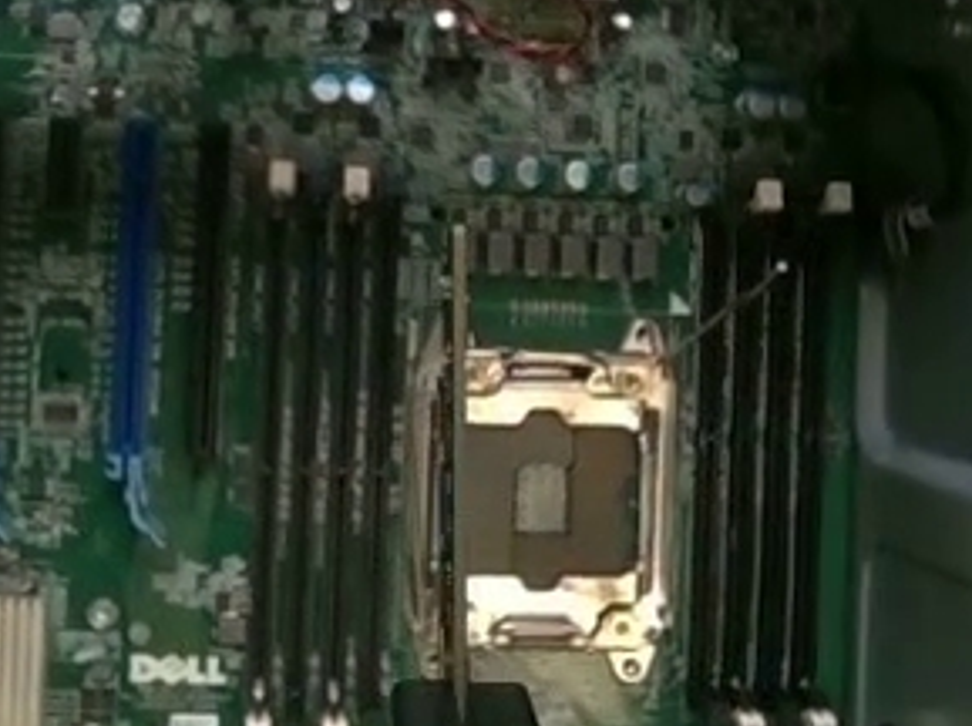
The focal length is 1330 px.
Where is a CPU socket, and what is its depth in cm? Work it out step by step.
Pixel: (549, 512)
Endpoints: (543, 354), (543, 647)
Apparent size = 647 − 354 = 293 px
Real size ≈ 8.2 cm
Depth = focal length × real size ÷ apparent size = 1330 × 8.2 ÷ 293 = 37.2 cm
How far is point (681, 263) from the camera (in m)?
0.383
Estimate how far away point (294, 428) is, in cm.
37.0
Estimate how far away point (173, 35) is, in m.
0.373
